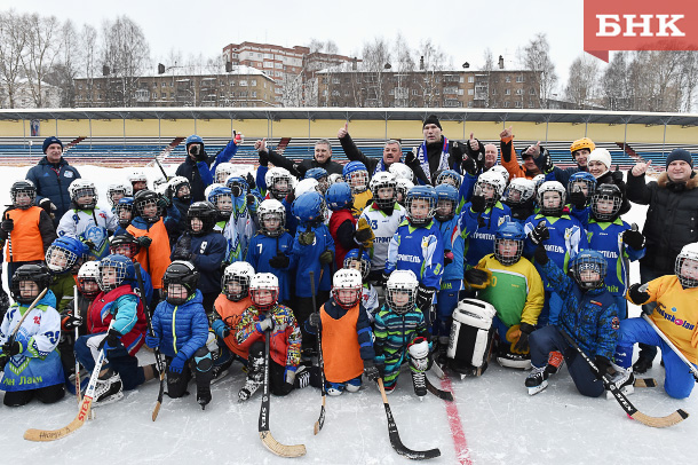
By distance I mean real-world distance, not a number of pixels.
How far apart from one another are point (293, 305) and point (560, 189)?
9.51 ft

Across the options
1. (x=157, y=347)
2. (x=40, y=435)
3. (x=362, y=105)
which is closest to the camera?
(x=40, y=435)

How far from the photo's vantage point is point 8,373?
3.55 m

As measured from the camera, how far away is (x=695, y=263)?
3520 mm

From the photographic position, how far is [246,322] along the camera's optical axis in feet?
12.5

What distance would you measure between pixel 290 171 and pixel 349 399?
125 inches

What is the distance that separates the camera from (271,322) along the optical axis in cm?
374

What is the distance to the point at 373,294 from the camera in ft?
14.4

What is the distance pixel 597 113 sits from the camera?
22.9 m

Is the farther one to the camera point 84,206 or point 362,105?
point 362,105

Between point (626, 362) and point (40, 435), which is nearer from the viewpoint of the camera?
point (40, 435)

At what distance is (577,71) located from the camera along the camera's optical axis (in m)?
42.8

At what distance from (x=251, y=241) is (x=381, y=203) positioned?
4.41 feet

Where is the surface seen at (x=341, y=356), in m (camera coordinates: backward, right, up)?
(-3.79, -0.06, -1.06)

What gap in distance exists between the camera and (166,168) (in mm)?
20734

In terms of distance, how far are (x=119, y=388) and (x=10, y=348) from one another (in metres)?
0.86

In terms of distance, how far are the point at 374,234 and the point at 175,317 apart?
1.99 m

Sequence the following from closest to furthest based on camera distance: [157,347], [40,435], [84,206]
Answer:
1. [40,435]
2. [157,347]
3. [84,206]

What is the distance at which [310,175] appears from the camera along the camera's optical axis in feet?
17.0

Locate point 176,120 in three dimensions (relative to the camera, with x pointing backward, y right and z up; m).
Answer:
(-25.70, -9.94, 6.44)

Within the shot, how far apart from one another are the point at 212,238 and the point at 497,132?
23.1 metres

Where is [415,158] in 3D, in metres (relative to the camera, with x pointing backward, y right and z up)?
(-5.64, 0.85, 0.93)
